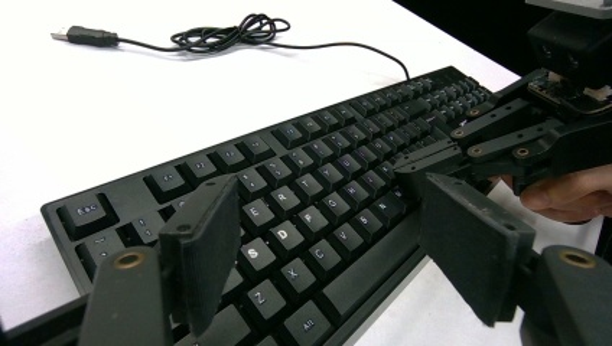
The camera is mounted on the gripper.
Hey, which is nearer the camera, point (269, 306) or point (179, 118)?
point (269, 306)
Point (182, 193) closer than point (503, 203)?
yes
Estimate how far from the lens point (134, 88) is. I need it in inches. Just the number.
9.3
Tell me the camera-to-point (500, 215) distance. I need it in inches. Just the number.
2.9
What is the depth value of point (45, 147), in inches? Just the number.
7.1
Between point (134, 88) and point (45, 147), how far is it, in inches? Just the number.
3.0
